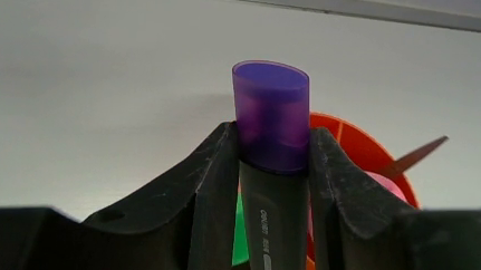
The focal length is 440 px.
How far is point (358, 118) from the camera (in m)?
0.425
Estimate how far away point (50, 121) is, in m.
0.316
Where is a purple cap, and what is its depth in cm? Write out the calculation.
Position in the image: (269, 147)
Opposite edges: (270, 61), (272, 172)
Span in the image = √((272 - 270)² + (172 - 61)²) = 111 px
Physical span ≈ 3.6 cm
Depth = focal length × physical span / span in the image = 440 × 3.6 / 111 = 14.3 cm
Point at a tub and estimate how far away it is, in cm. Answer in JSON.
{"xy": [384, 154], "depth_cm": 29.2}
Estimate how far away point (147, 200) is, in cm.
8.3
